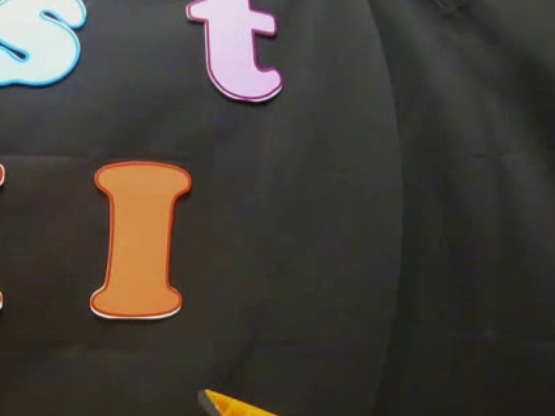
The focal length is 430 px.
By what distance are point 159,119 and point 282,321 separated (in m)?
0.480

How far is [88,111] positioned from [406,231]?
0.699 meters

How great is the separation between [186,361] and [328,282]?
321 millimetres

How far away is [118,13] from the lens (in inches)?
27.04

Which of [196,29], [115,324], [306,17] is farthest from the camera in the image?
[306,17]

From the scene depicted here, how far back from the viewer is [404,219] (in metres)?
0.908

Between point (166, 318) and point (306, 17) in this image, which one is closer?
point (166, 318)

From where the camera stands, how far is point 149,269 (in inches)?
26.96

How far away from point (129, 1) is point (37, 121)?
337 millimetres

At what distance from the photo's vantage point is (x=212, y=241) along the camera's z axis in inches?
28.84

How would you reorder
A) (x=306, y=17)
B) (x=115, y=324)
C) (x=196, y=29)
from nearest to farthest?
(x=115, y=324)
(x=196, y=29)
(x=306, y=17)

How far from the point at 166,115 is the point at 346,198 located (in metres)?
0.399

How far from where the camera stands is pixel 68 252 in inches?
24.71

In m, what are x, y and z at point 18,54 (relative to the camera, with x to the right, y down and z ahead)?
(-0.440, -0.333, 0.611)

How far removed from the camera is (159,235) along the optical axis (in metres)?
0.694

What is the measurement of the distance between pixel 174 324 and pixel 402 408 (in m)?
0.542

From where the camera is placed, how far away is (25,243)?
597 millimetres

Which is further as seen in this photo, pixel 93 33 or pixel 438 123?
pixel 438 123

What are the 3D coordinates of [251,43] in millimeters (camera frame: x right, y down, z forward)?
(-26, -370, 798)

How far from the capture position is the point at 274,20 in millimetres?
834

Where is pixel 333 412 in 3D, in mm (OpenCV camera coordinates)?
(171, 490, 833)

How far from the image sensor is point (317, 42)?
874 millimetres
